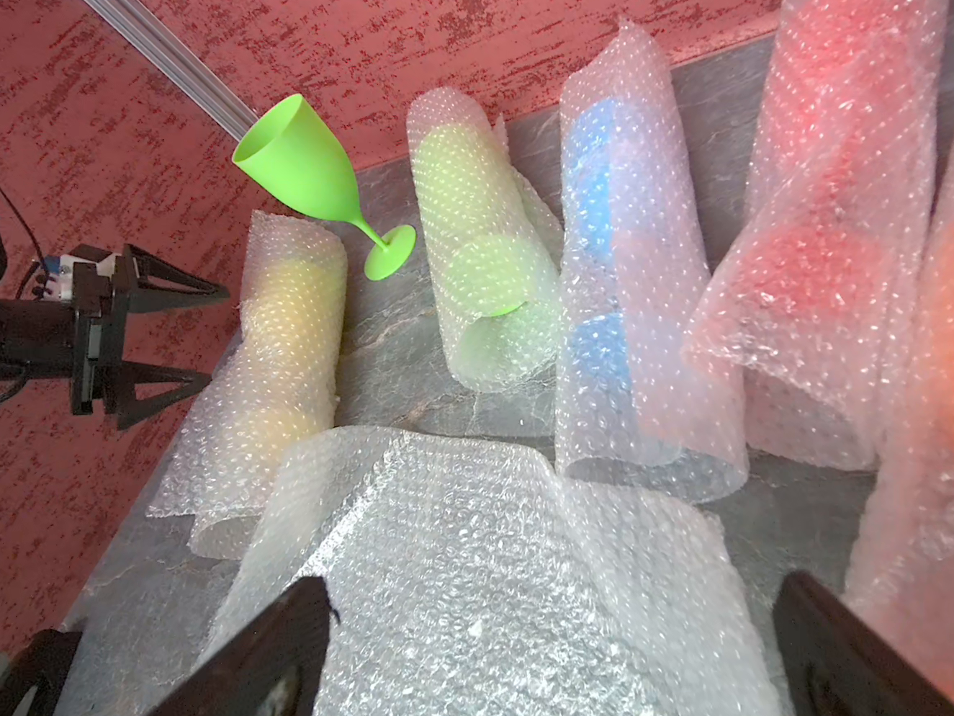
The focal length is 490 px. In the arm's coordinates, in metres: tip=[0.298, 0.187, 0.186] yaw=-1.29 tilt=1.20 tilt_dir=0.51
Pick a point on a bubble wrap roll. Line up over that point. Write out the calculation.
Bubble wrap roll: pixel (267, 402)
Going straight down, the gripper lands at: (699, 670)
Gap right in the image ≈ -0.311 m
Gap up in the image ≈ 0.181 m
Image right, in the arm's axes = (cos(yaw), sin(yaw)) = (cos(-1.29), sin(-1.29)) = (0.277, -0.961)
Image up, in the arm's axes = (-sin(yaw), cos(yaw)) = (0.961, 0.277)
Move = gap right * image right + gap up * image up = -0.311 * (0.277, -0.961) + 0.181 * (0.961, 0.277) = (0.088, 0.349) m
New position = tip + move = (0.298, 0.187) + (0.088, 0.349) = (0.386, 0.536) m
Distance to move = sqrt(0.088^2 + 0.349^2) = 0.360 m
Lined up before moving (within 0.02 m)? 0.360 >= 0.02, so no
